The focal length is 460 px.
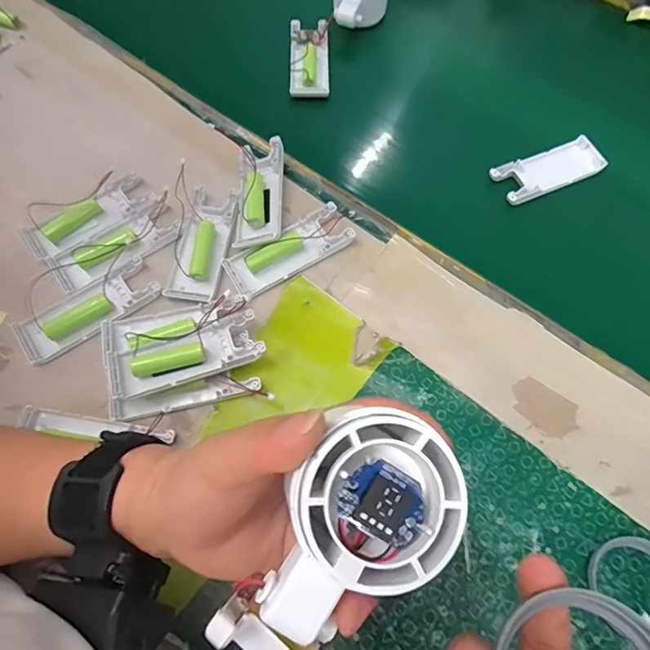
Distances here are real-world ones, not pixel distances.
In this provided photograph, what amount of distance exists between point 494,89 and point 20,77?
65.4cm

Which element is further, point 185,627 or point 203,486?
point 185,627

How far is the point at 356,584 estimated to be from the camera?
0.453 ft

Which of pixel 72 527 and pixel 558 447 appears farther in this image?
pixel 558 447

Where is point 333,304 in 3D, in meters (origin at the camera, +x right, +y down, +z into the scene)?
(0.007, -0.016, 0.359)

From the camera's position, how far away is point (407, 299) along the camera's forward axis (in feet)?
1.198

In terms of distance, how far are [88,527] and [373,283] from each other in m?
0.252

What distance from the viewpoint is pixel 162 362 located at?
312 mm

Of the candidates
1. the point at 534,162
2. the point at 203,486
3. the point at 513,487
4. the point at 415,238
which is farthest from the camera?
the point at 534,162

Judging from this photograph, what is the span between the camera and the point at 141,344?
0.325m

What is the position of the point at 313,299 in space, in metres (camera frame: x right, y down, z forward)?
(-0.009, -0.020, 0.361)

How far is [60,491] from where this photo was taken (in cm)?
21.1

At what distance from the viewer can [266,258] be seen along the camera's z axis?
14.31 inches

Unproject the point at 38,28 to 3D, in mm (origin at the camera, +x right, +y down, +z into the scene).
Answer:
(-300, -311, 477)

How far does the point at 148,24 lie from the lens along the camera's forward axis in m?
1.026

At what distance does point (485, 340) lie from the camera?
1.151 ft

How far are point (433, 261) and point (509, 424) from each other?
0.466ft

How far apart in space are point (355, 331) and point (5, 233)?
32.2 centimetres

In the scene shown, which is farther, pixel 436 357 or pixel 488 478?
pixel 436 357

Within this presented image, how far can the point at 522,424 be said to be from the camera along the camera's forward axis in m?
0.326

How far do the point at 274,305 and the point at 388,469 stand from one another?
23.0 cm

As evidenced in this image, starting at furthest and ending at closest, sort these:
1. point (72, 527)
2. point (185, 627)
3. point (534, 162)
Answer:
point (534, 162) → point (185, 627) → point (72, 527)

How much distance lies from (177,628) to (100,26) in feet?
3.371
